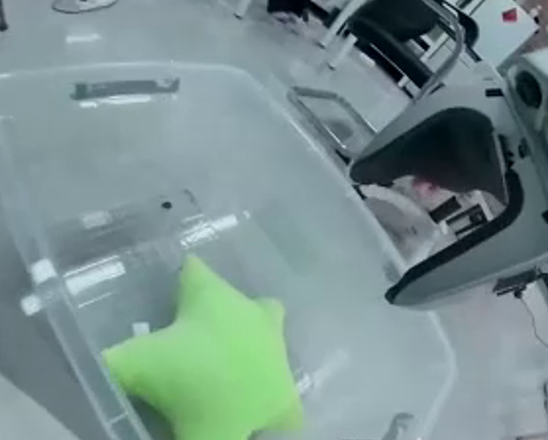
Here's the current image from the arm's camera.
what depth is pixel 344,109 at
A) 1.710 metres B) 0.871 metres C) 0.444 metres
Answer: A
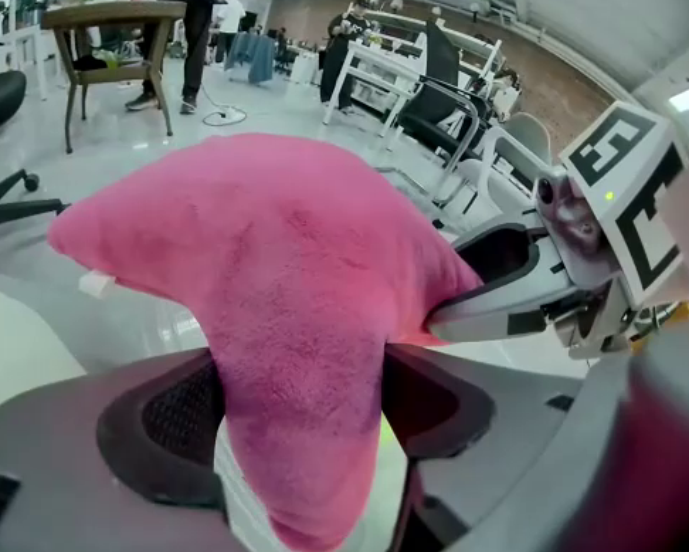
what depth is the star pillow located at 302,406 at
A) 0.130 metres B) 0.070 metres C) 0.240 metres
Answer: B
